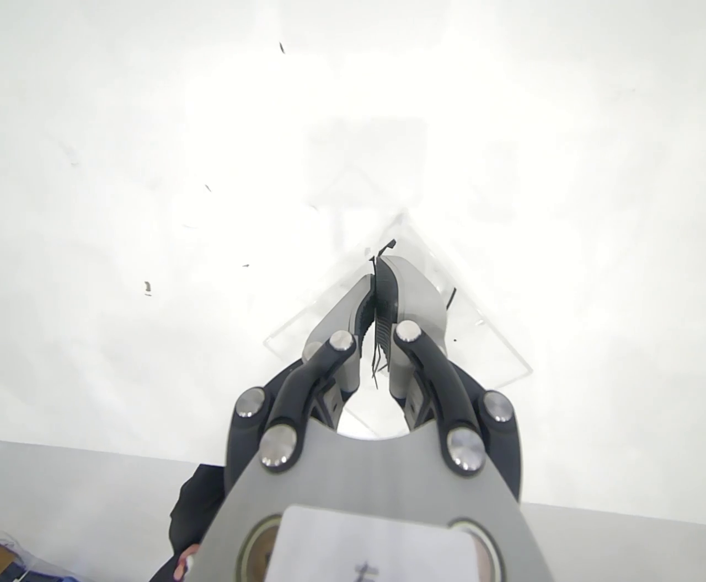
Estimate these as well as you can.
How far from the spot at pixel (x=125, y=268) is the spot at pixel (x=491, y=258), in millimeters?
roughly 232 mm

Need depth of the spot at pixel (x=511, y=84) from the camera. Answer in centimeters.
roughly 10.4 cm

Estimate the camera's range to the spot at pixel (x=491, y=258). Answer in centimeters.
roughly 13.6 cm

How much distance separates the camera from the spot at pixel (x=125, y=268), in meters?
roughly 0.164 m

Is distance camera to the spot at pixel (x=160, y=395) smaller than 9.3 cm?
no

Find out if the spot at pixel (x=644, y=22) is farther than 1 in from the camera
yes

